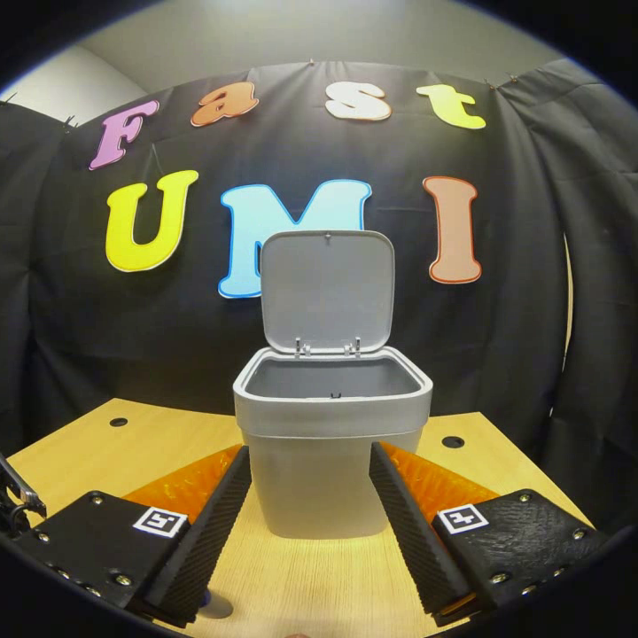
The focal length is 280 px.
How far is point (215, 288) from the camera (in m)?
0.623
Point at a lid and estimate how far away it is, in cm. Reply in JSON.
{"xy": [327, 273], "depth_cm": 38.6}
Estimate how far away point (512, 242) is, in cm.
56.4
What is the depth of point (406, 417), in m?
0.246
